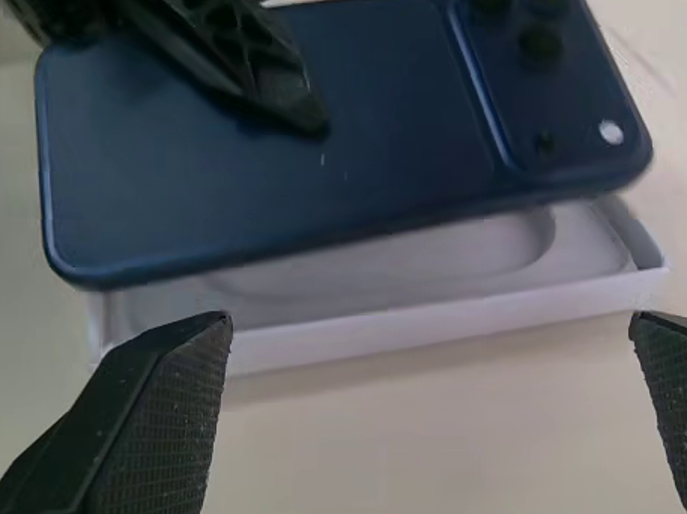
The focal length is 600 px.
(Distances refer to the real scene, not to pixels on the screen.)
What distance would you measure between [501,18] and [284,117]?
80 millimetres

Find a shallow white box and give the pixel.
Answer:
(403,307)

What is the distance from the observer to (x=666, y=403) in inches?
3.40

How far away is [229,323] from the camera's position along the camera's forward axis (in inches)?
4.01

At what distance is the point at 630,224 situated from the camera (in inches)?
9.24

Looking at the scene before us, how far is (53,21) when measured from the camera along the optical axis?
16.6cm

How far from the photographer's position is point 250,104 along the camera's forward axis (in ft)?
0.511

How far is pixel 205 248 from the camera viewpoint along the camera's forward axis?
0.147 m

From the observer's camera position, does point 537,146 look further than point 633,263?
No

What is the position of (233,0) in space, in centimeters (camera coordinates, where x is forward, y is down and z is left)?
(15.9, -6.6, 2.8)

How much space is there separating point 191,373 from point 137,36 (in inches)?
4.63

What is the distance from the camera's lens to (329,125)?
6.31 inches

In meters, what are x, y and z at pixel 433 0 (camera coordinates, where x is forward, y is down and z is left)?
(0.185, -0.079, -0.028)

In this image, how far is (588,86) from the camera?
0.178 meters

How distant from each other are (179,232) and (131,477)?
92 mm

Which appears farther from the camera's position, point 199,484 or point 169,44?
point 169,44

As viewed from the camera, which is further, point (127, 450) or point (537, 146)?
point (537, 146)
